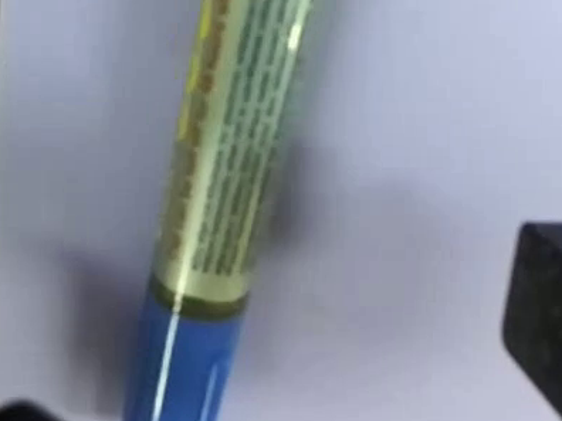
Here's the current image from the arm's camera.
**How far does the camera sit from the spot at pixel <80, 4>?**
16.8 cm

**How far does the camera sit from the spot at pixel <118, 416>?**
21.1 cm

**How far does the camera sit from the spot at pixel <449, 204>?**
20.0 cm

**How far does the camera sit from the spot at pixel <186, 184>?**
17.0 cm

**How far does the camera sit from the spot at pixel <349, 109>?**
18.7 cm

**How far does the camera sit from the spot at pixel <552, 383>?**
16.1 cm

